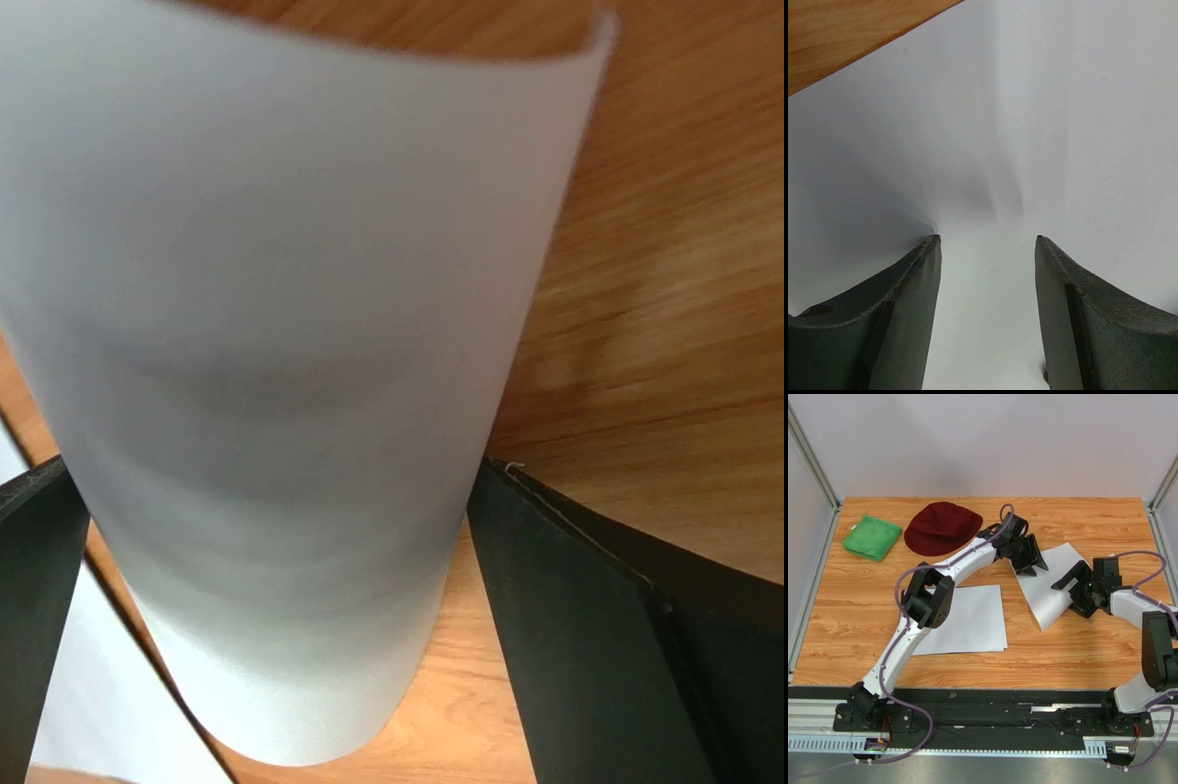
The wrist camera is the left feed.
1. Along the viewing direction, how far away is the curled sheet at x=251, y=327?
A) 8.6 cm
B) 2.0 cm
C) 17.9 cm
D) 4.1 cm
A)
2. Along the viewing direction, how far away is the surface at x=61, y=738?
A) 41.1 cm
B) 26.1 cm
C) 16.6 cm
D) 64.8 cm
A)
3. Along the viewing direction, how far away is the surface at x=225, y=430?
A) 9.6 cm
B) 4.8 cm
A)
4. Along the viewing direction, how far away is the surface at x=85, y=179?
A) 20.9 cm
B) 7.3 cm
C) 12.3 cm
B)
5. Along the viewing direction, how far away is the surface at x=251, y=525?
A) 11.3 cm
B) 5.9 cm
A)
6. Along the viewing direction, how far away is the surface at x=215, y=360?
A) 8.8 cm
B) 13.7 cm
A)
